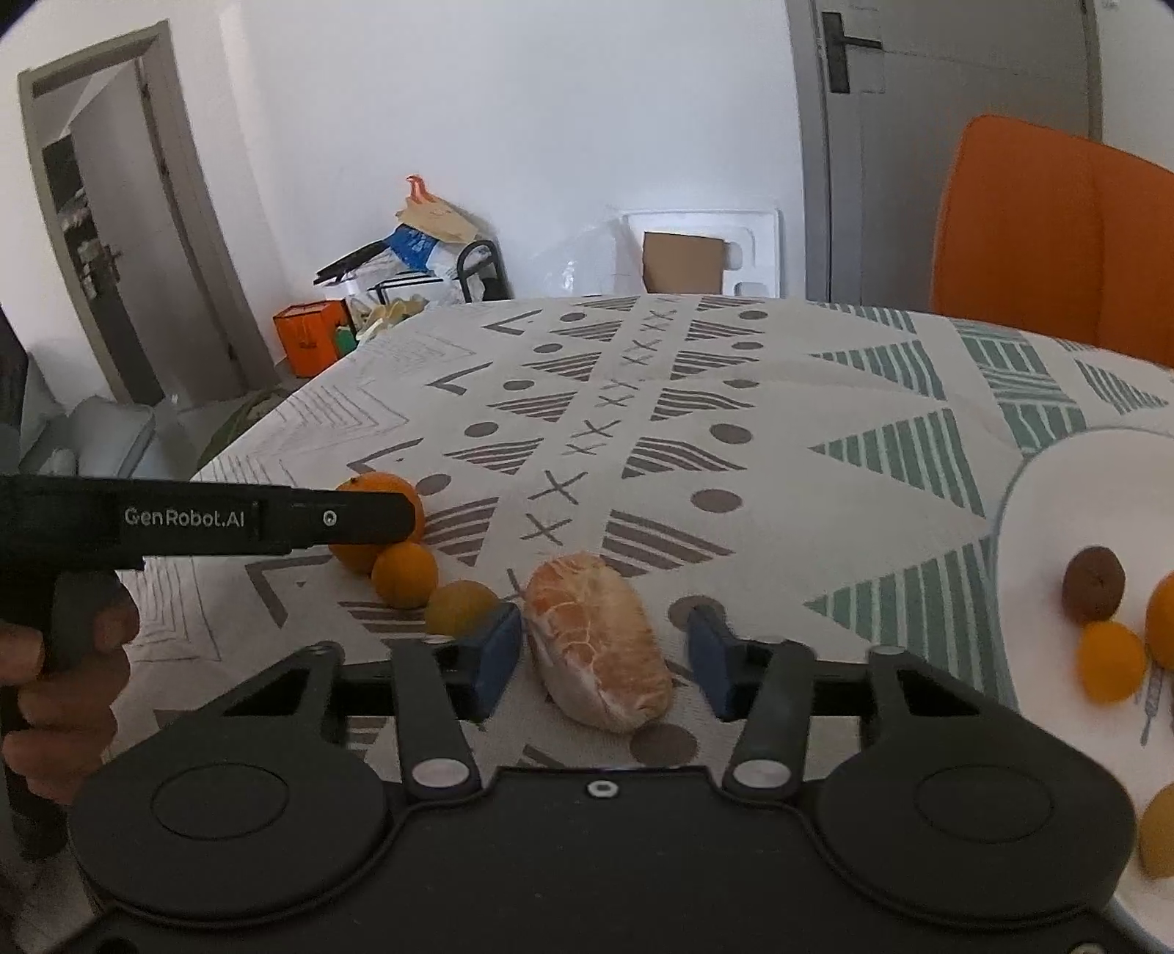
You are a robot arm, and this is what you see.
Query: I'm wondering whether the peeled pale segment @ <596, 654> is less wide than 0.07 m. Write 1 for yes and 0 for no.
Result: 1
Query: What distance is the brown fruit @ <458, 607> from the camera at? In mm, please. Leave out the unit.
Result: 167
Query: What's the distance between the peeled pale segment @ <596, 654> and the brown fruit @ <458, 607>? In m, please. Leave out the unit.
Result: 0.048
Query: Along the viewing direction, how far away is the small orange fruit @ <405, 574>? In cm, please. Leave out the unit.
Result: 18.7
